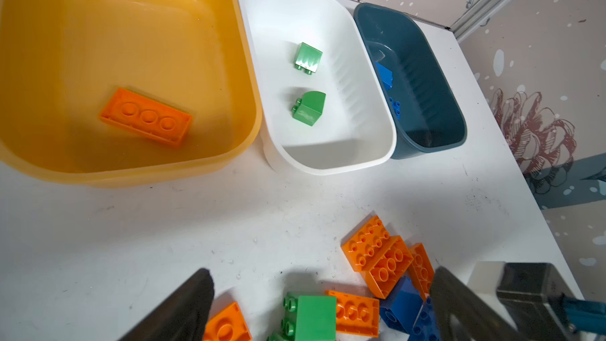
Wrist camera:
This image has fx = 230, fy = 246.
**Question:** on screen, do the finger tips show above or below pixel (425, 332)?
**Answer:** above

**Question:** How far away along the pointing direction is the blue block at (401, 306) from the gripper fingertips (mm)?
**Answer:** 83

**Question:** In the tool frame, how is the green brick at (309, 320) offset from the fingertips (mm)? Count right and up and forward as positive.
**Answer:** -8, -125, 52

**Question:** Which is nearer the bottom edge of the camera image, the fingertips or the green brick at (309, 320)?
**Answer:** the green brick at (309, 320)

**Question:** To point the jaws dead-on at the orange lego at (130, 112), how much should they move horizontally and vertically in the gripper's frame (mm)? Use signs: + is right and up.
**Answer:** -170, 23

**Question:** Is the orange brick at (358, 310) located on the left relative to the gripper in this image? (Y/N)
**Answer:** N

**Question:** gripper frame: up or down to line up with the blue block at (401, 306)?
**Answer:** down

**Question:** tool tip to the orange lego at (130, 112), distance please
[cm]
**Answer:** 22.1

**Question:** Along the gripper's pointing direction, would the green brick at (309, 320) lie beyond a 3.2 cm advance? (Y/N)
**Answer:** Y

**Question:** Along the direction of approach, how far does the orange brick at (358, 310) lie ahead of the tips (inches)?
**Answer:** 3.2

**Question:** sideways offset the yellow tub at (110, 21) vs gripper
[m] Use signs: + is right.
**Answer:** -0.217

